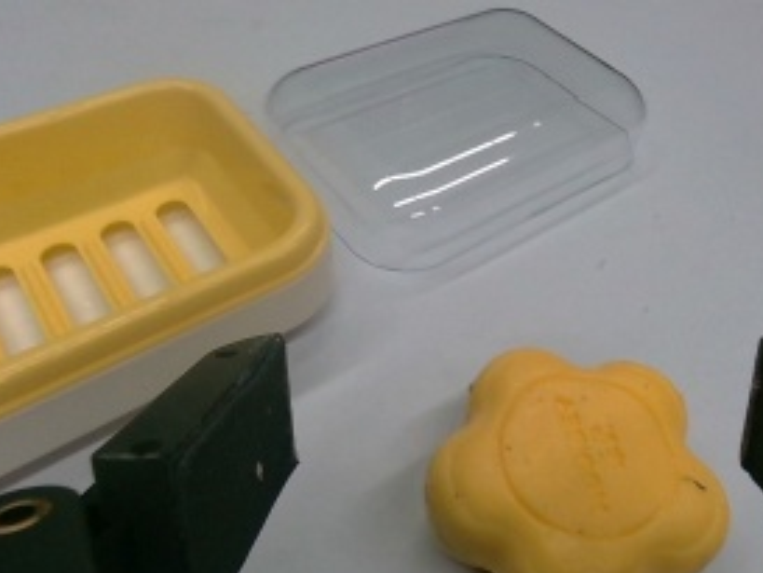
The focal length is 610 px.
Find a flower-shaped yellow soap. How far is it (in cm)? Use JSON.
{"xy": [574, 498], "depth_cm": 12.1}
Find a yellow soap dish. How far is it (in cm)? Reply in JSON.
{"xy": [99, 241], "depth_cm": 18.4}
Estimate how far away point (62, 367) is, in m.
0.131
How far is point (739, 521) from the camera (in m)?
0.157
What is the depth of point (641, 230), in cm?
21.9
